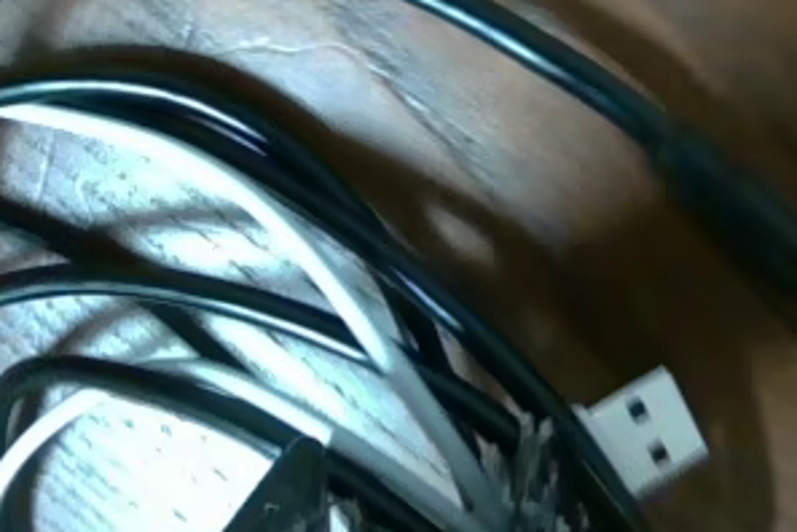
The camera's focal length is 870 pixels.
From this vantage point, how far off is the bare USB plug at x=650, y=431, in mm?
104
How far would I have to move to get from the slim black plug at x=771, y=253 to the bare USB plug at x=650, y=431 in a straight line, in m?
0.025
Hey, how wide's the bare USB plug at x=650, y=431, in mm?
11
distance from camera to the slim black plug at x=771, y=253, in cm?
10.1
